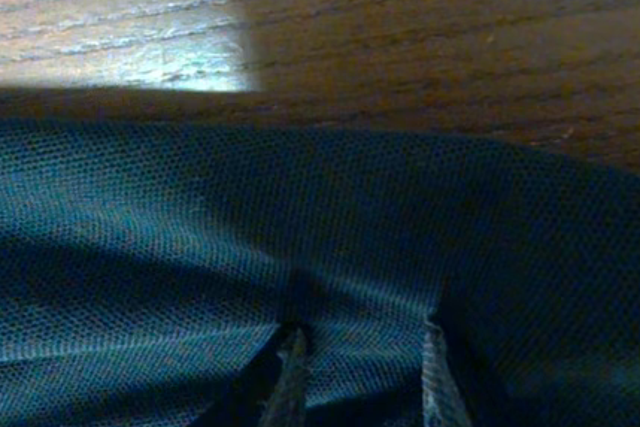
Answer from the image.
Calculate the end-effector-frame translation, excluding approach, that aligns the gripper with the fabric at x=117, y=250. No need to be exact.
Answer:
44 millimetres to the left / 24 millimetres up.
